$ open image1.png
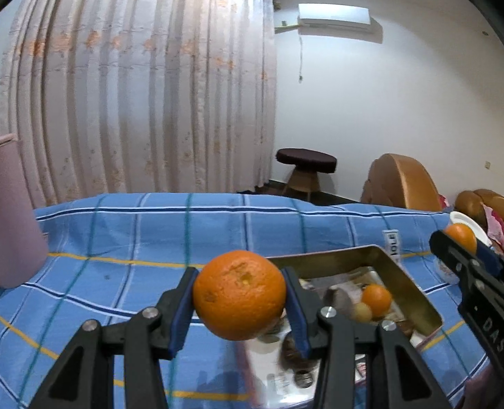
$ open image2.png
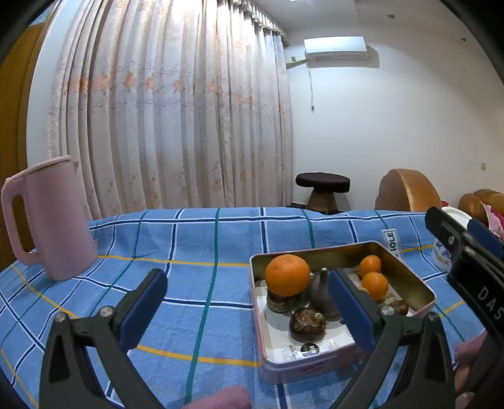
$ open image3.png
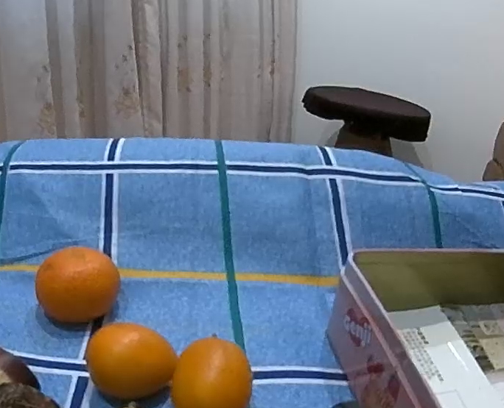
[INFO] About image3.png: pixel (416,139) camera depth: 197 centimeters
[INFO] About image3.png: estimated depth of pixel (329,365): 22 centimeters
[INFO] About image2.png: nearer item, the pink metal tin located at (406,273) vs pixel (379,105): The pink metal tin located at (406,273)
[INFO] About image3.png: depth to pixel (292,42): 238 centimeters
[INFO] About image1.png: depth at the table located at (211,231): 27 centimeters
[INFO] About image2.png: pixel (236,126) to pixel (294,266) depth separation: 130 centimeters
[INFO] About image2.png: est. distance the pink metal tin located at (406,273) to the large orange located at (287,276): 17 centimeters
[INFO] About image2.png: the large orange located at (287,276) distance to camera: 18 centimeters
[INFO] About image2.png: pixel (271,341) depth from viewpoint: 16 centimeters
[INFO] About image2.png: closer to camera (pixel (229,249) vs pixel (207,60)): Pixel (229,249)
